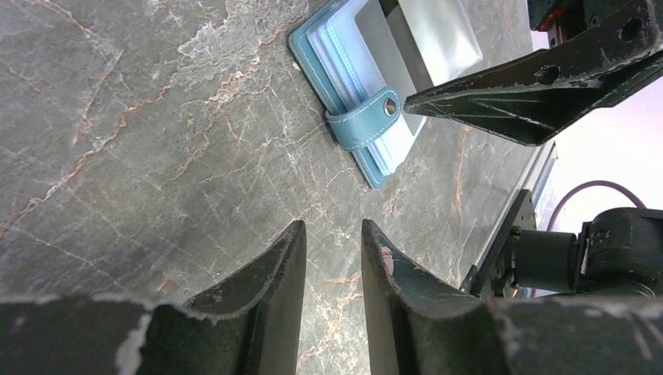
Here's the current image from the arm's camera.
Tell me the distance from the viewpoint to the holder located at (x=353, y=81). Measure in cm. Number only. 19.4
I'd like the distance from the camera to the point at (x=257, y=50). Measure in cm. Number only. 16.6
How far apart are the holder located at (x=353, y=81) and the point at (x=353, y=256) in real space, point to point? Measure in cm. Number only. 9.9
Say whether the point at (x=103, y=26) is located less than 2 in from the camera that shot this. No
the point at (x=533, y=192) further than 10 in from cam Yes
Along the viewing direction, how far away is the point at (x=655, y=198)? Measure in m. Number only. 0.555
